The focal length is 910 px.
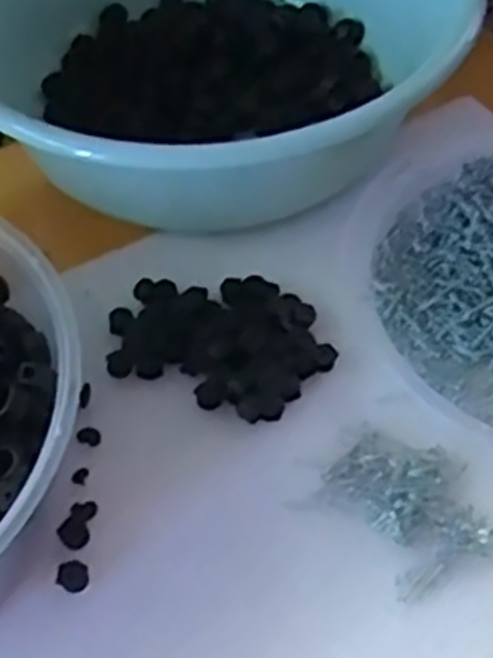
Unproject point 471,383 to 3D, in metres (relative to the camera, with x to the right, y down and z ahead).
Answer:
(0.117, 0.029, 0.475)

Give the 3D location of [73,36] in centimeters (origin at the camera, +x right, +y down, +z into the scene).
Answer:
(-12.2, -20.5, 65.0)

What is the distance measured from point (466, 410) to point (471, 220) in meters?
0.12

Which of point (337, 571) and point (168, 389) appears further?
point (168, 389)

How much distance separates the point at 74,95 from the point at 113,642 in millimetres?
381

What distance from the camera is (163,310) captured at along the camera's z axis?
0.51m

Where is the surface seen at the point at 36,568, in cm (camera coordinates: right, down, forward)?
(-9.9, 11.2, 41.6)

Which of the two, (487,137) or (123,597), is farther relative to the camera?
(487,137)

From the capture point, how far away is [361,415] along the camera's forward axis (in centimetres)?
46.9

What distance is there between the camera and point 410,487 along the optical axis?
438 millimetres

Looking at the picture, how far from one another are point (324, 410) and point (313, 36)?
28.7 cm

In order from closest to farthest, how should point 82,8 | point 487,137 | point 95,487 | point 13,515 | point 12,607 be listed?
point 13,515 → point 12,607 → point 95,487 → point 487,137 → point 82,8

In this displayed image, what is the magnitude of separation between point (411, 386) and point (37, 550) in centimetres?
20.4

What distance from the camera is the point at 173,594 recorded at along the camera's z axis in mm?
416

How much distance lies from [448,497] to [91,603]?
18.0 centimetres

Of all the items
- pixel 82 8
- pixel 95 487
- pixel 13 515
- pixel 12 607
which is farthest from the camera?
pixel 82 8

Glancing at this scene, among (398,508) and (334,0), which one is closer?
(398,508)

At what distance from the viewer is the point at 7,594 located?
0.41m

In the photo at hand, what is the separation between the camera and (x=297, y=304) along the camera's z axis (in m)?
0.51

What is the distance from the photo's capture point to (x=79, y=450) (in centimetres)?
46.3

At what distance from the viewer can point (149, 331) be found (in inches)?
19.79

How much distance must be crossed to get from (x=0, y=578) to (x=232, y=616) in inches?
4.30

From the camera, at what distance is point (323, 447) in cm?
45.9
